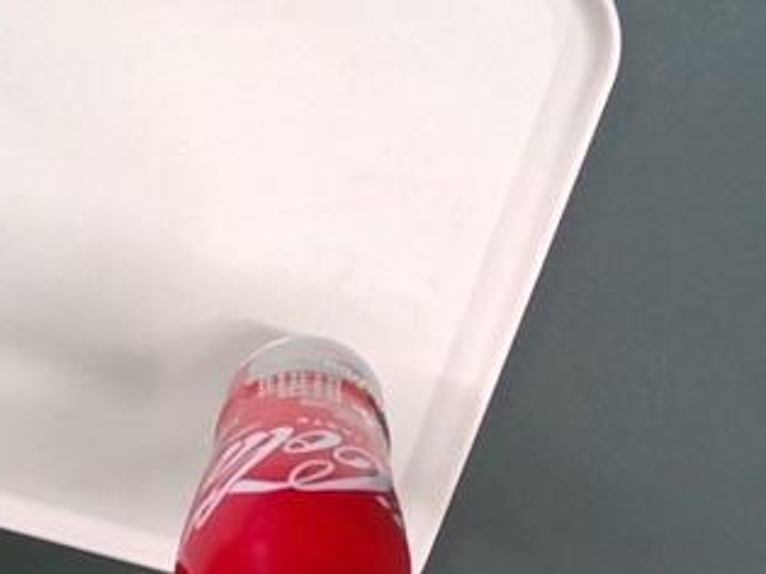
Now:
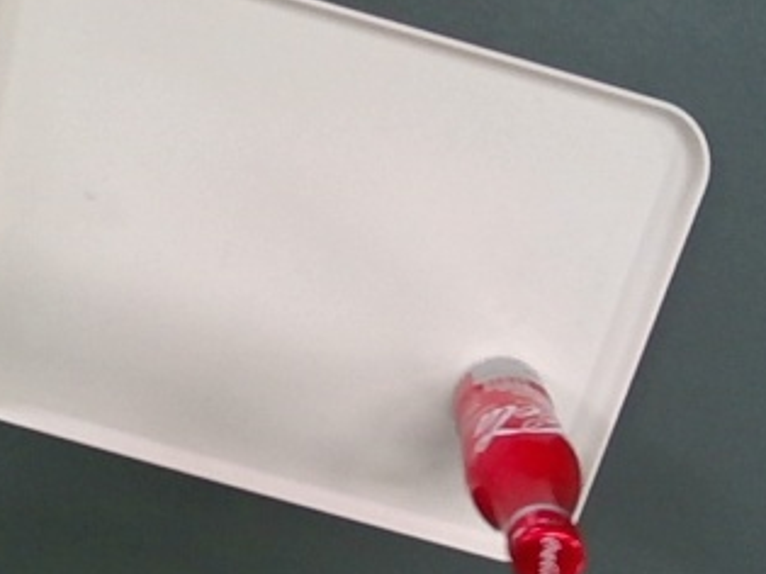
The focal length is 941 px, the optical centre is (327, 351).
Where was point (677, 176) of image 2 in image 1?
[574, 65]
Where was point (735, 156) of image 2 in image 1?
[655, 40]
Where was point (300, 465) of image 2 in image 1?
[33, 479]
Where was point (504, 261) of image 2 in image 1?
[324, 185]
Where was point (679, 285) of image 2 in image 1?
[574, 227]
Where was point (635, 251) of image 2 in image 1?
[514, 175]
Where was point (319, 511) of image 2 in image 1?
[65, 544]
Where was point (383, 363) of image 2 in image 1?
[149, 333]
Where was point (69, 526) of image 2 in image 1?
out of view
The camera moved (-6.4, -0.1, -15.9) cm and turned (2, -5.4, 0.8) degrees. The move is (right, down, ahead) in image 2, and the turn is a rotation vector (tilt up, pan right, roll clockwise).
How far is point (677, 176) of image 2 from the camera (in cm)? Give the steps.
Match in image 1: (574, 65)
Lens distortion: small
Corrected for the turn = (574, 65) rotated by (-2, 5.4, -0.8) degrees = (665, 89)
Parallax in y = 89 - 176 = -87 px
Pixels from centre = 89 - 351 = -262 px
Depth = (focal length * move down - pixels from centre * move ahead) / parallax = (941 * (-0.1) - (-262) * (-15.9)) / (-87) = (-94.1 - 4165.8) / (-87) = -4259.9 / (-87) = 49.0 cm
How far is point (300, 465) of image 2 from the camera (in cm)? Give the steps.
Match in image 1: (33, 479)
Lens distortion: small
Corrected for the turn = (33, 479) rotated by (-2, 5.4, -0.8) degrees = (129, 513)
Parallax in x = 129 - 300 = -171 px
Pixels from centre = 129 - 327 = -198 px
Depth = (focal length * move right - pixels from centre * move ahead) / parallax = (941 * (-6.4) - (-198) * (-15.9)) / (-171) = (-6022.4 - 3148.2) / (-171) = -9170.6 / (-171) = 53.6 cm
